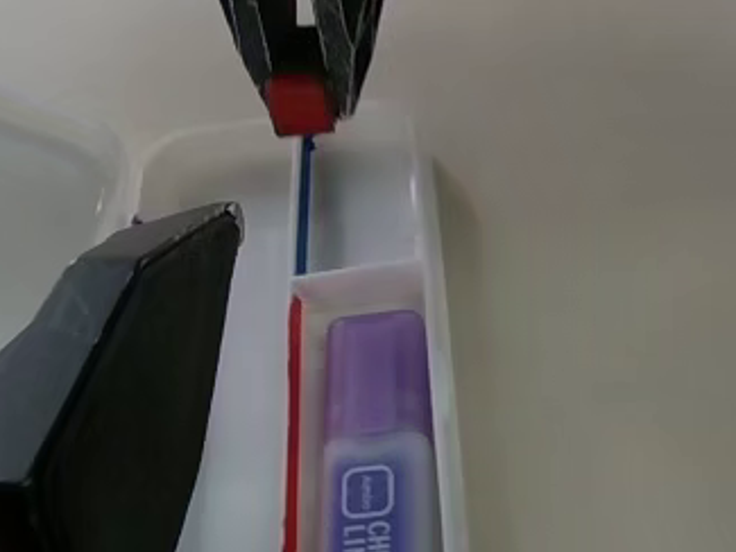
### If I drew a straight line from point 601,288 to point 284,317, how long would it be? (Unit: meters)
That's roughly 0.086 m.

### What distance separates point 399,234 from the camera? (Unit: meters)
Somewhere near 0.259 m.

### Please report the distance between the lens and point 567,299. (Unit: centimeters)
That's 23.6 cm.

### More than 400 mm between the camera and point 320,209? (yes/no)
no

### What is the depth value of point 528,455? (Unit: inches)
8.5 in, roughly.

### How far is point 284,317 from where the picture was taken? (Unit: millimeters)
Its depth is about 249 mm.

